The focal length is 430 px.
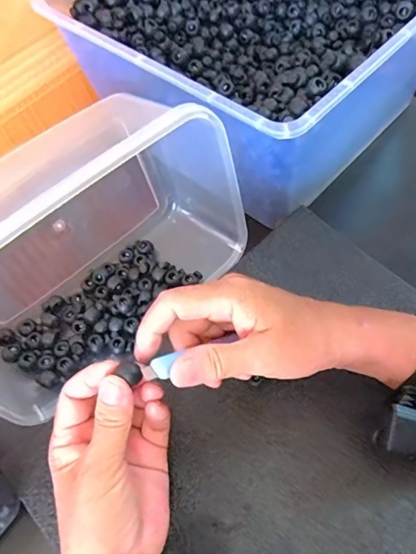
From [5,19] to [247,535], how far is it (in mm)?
465

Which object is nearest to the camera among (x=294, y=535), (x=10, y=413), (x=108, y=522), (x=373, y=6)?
(x=108, y=522)

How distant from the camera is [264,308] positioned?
260mm

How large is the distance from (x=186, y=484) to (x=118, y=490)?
0.081m

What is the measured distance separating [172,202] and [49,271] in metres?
0.132

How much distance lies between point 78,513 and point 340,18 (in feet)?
1.587

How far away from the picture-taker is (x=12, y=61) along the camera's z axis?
1.420ft

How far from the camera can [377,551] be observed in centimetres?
26.4

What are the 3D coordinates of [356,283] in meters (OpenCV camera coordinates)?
(0.131, 0.007, 0.376)

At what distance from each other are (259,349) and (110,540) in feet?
0.433

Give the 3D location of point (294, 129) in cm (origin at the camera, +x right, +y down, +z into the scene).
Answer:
(5.9, -9.8, 29.5)

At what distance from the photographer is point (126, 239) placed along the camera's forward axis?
1.396ft

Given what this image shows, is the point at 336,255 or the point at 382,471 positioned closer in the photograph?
the point at 382,471

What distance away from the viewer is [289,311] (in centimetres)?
26.4

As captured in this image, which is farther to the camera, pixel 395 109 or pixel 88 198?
pixel 395 109

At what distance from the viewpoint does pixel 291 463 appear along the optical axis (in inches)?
11.86

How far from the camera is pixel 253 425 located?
31.9cm

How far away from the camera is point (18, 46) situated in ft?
1.408

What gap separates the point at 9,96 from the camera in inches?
17.67

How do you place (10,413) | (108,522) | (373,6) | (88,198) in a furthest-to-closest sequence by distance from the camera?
(373,6) > (88,198) > (10,413) > (108,522)

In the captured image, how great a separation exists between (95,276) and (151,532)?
0.738 feet

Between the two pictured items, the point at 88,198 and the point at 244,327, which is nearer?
the point at 244,327

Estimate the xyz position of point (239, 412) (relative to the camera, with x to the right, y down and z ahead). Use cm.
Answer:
(2.5, 10.6, 32.6)
